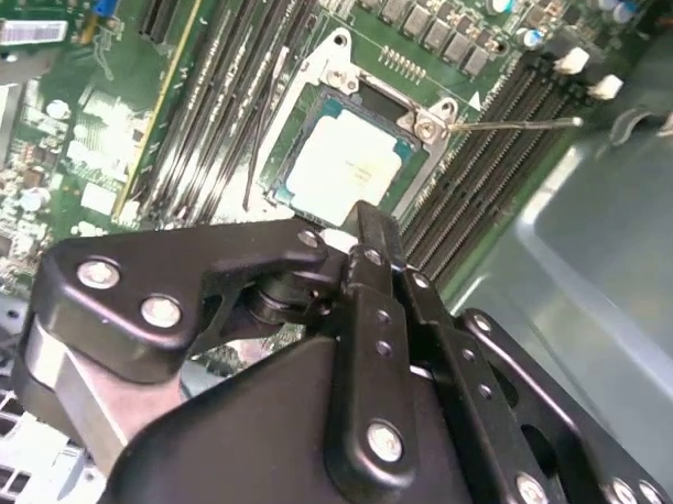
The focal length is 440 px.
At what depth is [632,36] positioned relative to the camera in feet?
0.619

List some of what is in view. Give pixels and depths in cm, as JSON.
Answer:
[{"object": "cpu", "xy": [346, 155], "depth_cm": 20.0}, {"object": "thin socket lever", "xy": [517, 124], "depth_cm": 20.2}]

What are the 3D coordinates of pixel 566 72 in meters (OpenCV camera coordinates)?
(0.096, -0.075, 0.179)

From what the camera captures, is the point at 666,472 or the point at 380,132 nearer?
the point at 666,472

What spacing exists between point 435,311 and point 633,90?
0.154 metres

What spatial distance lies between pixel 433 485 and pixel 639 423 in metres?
0.102

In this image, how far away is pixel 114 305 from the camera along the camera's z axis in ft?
0.211

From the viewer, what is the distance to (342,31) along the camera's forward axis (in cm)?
18.0

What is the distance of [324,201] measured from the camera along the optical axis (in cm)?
20.8

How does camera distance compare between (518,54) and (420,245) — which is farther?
(420,245)

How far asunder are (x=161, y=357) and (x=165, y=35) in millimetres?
160

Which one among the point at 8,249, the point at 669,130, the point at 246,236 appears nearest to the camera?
the point at 246,236

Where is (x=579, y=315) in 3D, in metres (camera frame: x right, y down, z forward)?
(0.094, 0.025, 0.167)

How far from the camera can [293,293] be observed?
108 mm

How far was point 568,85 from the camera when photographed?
187mm

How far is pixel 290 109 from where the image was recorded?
193 millimetres

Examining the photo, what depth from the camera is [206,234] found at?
9.3 centimetres

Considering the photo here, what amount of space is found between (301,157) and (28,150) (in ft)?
0.404
